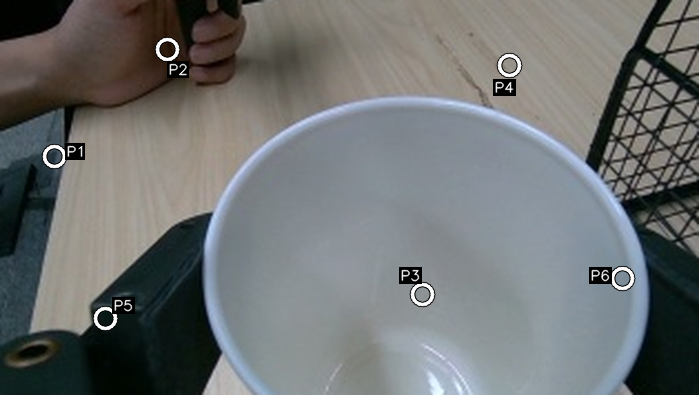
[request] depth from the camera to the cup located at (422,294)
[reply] 124 mm
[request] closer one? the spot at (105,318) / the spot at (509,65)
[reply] The spot at (105,318)
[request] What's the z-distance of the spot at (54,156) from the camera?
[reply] 1409 mm
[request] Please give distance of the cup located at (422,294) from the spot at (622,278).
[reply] 60 mm
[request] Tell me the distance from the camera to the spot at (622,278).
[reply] 70 mm
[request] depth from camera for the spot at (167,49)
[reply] 336 mm
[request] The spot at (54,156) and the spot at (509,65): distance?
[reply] 1449 mm
